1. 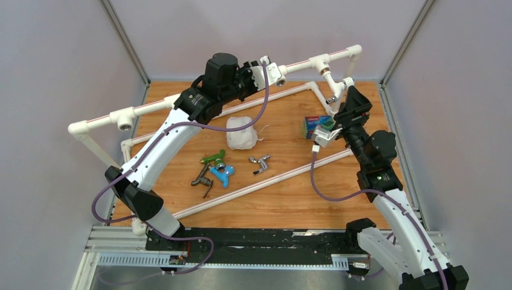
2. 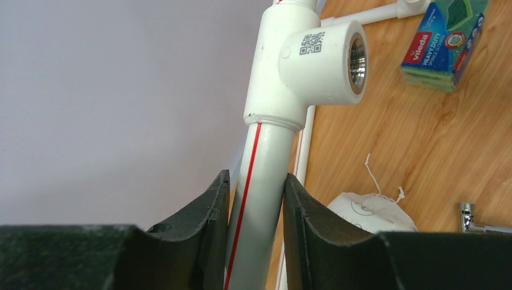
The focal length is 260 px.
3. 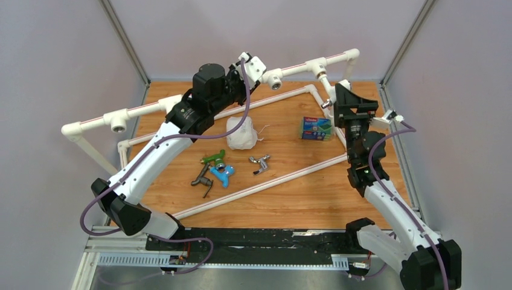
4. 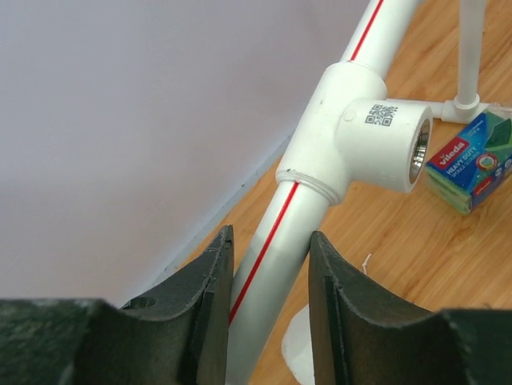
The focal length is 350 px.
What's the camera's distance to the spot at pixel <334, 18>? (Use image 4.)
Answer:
Around 62.3 cm
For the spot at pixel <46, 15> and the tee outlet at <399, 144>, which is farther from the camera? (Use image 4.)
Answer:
The spot at pixel <46, 15>
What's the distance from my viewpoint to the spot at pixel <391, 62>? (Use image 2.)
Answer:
Around 48.7 cm
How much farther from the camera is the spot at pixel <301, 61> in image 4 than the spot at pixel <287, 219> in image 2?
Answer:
53.1 cm
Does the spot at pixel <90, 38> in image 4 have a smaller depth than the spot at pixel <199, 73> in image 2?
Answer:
Yes
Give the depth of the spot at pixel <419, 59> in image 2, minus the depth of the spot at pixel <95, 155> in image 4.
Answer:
-10.5 cm
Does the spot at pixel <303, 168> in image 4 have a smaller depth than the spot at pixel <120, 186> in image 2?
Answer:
Yes
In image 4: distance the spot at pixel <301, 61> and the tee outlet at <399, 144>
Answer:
Around 54.4 cm
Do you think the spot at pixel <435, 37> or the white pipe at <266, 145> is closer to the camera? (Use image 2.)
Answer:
The white pipe at <266, 145>
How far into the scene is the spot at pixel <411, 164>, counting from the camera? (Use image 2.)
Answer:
Around 43.1 cm
